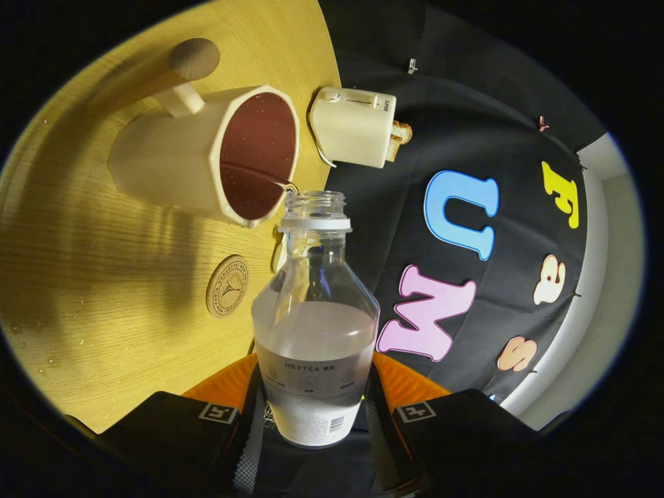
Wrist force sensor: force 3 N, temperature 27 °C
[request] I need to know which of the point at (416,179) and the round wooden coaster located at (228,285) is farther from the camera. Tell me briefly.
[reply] The point at (416,179) lies farther out.
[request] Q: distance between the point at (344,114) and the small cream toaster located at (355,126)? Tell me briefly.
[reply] ~0.033m
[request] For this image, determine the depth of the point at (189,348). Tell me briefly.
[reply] 0.186m from the camera.
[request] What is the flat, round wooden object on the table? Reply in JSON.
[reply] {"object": "coaster"}
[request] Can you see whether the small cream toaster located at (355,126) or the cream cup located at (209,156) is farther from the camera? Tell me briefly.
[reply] The small cream toaster lies farther out.
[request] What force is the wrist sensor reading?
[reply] The wrist sensor reads a force of 3 N.
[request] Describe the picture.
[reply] A gripper holds a clear plastic bottle by the mouth of a cream cup on a wooden table, with a toaster and colorful letters on black cloth nearby.
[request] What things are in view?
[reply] Bottle, cup, toaster, coaster, colorful letters, table, gripper
